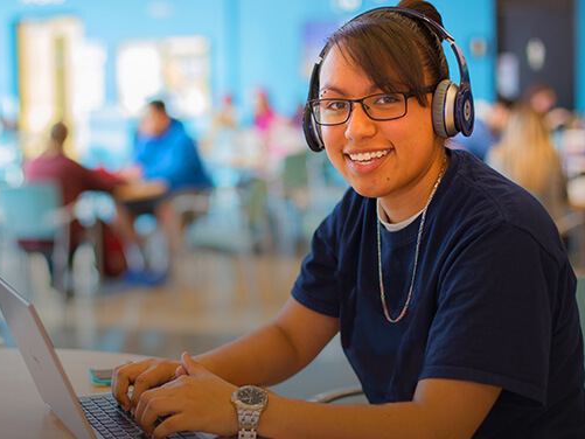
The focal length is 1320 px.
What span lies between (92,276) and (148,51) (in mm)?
1757

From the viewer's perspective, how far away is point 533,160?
549 cm

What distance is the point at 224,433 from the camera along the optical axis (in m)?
1.22

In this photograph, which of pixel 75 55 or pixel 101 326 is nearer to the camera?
pixel 101 326

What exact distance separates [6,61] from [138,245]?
1755 millimetres

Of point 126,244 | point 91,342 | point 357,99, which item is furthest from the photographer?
point 126,244

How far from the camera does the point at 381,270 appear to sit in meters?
1.48

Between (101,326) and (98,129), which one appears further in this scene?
(98,129)

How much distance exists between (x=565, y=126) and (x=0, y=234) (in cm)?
296

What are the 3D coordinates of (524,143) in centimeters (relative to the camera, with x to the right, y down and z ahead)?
(96, -32, 550)

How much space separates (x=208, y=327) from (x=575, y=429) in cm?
397

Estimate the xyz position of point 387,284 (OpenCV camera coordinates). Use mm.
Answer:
(105, 72, 1471)

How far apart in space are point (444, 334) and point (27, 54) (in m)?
6.67

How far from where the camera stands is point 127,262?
21.1ft

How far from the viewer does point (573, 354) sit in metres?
1.39

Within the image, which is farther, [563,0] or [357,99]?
[563,0]

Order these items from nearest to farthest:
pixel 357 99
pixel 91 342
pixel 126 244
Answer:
pixel 357 99 → pixel 91 342 → pixel 126 244

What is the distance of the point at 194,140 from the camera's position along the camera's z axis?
22.1 ft

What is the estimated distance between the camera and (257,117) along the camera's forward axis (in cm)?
799

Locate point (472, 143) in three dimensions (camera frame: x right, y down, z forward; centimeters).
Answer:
(80, -34, 592)

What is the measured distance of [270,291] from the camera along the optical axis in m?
6.27

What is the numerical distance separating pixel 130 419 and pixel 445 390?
13.2 inches

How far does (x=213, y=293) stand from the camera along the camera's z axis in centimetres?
629
